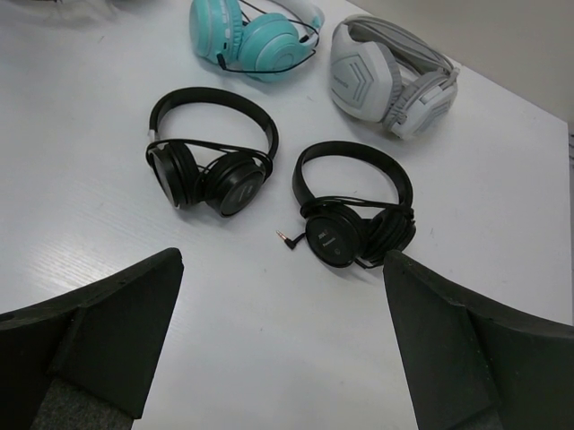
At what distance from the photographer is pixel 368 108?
44.3cm

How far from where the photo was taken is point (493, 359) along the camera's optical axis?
6.8 cm

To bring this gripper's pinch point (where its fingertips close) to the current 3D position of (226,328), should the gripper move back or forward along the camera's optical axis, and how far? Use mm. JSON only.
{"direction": "forward", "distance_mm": 202}

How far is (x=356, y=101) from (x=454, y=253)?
0.237 meters

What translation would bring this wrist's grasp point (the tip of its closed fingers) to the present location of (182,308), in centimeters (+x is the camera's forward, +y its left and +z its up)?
(19.8, 10.5, -7.6)

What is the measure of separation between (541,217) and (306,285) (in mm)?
403

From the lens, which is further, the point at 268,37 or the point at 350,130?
the point at 350,130

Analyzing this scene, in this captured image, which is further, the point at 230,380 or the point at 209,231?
the point at 209,231

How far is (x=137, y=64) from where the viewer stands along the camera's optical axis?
43.9 cm

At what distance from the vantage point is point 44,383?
0.227 feet

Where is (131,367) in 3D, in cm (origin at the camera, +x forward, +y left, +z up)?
(10.5, 4.9, -4.7)

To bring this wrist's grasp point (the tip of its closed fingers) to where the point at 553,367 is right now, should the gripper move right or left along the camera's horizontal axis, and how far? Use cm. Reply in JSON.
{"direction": "right", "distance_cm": 4.4}

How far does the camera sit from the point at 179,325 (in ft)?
1.117

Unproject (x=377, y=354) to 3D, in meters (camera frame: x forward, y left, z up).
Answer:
(0.384, -0.090, -0.156)

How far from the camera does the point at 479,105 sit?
598mm

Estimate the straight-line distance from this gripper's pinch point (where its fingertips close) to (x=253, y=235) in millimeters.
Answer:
251

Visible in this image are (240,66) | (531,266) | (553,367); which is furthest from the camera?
(531,266)

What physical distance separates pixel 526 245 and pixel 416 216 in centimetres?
18.4

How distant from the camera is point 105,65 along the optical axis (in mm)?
426

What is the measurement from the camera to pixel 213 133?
43.1 centimetres

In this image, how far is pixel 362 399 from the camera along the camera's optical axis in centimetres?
36.2

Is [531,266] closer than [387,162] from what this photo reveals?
No

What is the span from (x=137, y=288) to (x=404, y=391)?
0.359 m

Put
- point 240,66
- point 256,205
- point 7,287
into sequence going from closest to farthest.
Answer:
1. point 7,287
2. point 256,205
3. point 240,66

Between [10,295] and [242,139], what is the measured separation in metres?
0.282

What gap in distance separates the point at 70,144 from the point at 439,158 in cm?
48.1

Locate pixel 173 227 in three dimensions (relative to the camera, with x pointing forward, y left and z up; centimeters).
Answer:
(37.5, 12.9, -1.7)
